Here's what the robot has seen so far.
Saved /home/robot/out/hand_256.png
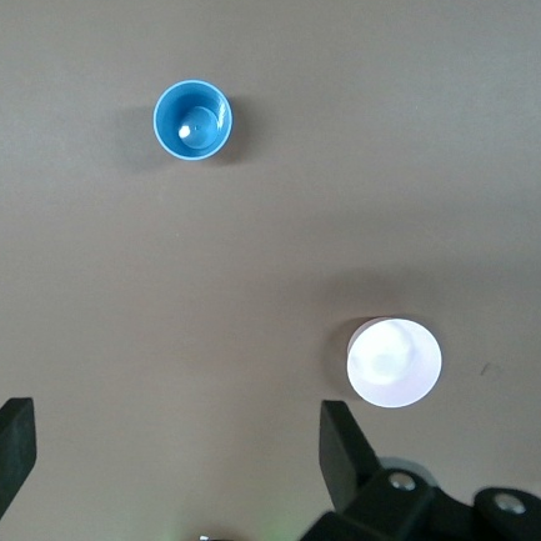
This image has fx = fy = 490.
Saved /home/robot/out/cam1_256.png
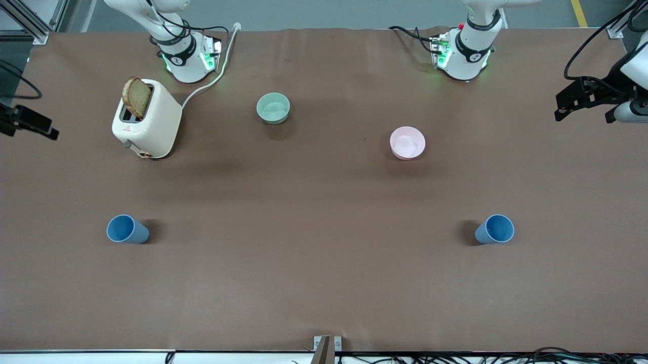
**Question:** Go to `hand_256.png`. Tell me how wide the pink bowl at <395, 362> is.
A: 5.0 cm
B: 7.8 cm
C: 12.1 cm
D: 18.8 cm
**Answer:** C

